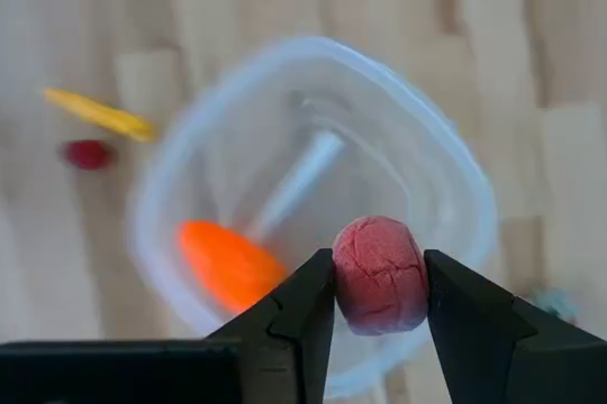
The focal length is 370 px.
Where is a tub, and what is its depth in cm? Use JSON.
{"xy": [462, 184], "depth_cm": 24.1}
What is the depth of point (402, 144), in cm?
23.7
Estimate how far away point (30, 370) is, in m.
0.036
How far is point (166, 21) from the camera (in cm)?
23.0
